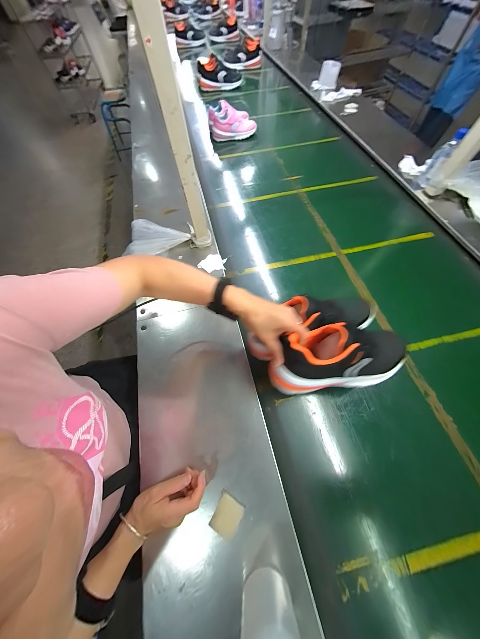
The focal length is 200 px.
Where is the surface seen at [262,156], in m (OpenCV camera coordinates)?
(0.114, -0.813, 1.006)

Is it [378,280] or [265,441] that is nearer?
[265,441]

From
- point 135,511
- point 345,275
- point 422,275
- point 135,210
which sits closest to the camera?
point 135,511

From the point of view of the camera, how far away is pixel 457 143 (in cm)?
67.8

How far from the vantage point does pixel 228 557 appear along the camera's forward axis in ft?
1.336

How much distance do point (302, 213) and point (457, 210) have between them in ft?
1.832

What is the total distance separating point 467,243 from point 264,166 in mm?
850

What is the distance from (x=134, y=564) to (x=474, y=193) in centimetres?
146.4

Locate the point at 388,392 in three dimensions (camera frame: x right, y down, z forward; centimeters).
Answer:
(36.2, 17.9, 49.0)

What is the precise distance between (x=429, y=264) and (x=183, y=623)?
1.127 metres

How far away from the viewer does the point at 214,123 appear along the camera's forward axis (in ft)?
3.435

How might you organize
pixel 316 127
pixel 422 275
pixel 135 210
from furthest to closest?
pixel 316 127 → pixel 135 210 → pixel 422 275

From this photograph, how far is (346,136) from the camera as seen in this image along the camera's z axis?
1083 mm

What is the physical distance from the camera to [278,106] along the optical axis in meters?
1.464

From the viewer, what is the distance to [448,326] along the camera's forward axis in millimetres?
632

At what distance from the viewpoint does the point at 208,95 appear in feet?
4.773

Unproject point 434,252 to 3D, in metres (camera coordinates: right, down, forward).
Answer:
(0.673, -0.231, 0.695)

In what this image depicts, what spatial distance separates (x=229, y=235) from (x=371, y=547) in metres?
0.883

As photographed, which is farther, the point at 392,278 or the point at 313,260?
the point at 392,278

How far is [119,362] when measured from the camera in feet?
1.977

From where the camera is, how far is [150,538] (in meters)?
0.417

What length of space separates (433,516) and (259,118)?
1878mm
